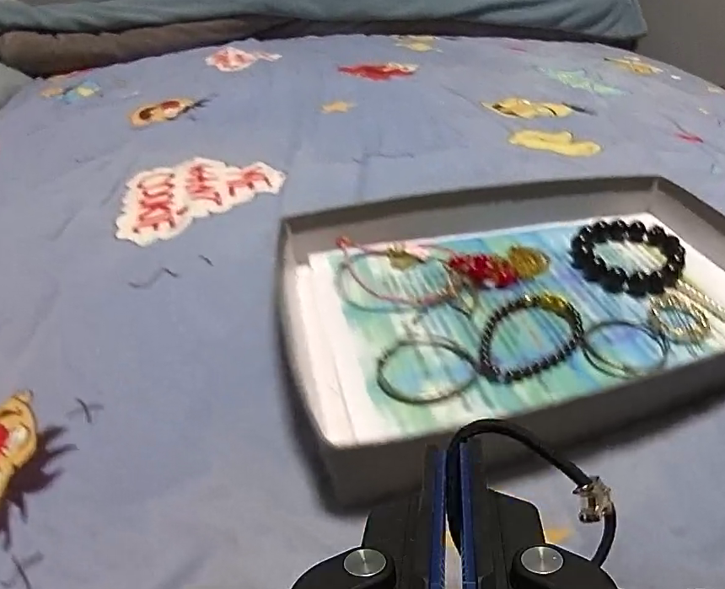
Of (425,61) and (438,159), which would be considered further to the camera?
(425,61)

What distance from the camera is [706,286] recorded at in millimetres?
287

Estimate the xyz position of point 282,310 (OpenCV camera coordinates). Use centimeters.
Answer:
(-3.8, 0.7, 24.7)

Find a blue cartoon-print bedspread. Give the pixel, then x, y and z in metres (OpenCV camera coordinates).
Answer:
[135,383], at (-0.120, 0.044, 0.251)

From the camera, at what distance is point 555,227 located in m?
0.356

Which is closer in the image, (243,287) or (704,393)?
(704,393)

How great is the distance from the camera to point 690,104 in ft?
2.330

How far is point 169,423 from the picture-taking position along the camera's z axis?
228mm

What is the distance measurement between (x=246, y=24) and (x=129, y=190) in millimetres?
786

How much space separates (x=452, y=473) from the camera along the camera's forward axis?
0.347 ft

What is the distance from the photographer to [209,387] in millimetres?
247

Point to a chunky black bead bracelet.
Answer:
(628, 259)

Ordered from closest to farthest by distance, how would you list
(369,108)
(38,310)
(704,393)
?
1. (704,393)
2. (38,310)
3. (369,108)

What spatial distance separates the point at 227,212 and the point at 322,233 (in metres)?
0.109

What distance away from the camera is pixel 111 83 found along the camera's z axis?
0.803 meters

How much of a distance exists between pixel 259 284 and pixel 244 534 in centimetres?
16.8

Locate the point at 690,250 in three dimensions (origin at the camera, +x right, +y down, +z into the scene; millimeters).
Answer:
(237, -36, 324)

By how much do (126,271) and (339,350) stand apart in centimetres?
17.7

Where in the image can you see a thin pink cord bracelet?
(388, 282)

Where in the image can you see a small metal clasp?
[590,501]

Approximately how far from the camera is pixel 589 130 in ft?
1.820
